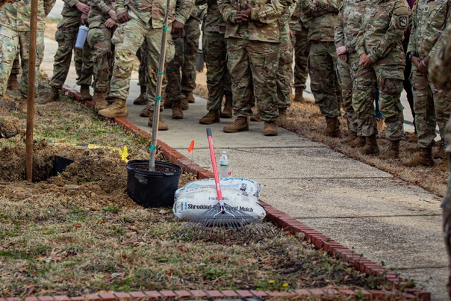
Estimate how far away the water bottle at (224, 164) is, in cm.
771.9
